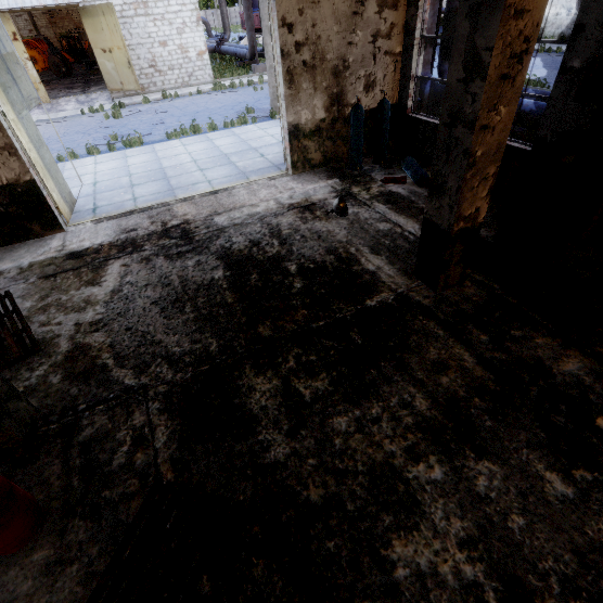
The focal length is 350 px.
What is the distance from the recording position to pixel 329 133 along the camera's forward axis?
9.12 m

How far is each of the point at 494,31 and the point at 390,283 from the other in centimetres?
315

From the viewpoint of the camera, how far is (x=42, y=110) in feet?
64.8

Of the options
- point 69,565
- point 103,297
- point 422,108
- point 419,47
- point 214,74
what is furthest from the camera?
point 214,74

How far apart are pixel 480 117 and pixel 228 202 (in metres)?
5.90

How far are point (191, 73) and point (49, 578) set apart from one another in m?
26.7

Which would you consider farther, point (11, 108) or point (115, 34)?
point (115, 34)

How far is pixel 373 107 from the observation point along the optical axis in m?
9.24

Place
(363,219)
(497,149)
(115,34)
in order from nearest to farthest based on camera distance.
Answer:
(497,149), (363,219), (115,34)

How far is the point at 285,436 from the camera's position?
365 centimetres

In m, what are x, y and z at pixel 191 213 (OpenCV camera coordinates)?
(-2.54, -2.03, 8.05)

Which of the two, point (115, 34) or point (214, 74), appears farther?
point (214, 74)

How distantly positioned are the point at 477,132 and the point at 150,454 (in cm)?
491

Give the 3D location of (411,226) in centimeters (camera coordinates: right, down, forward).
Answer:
(214, -146, 681)

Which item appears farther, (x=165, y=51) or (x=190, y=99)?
(x=165, y=51)

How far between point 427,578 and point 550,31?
3413 centimetres

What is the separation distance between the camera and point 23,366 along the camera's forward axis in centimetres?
474

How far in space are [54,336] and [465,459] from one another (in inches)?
223

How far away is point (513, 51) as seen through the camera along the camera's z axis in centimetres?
344

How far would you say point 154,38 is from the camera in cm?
2107

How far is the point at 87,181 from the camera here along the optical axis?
415 inches

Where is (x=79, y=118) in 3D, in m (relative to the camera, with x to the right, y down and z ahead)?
(-11.24, -9.23, 17.78)

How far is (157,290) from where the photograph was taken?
230 inches
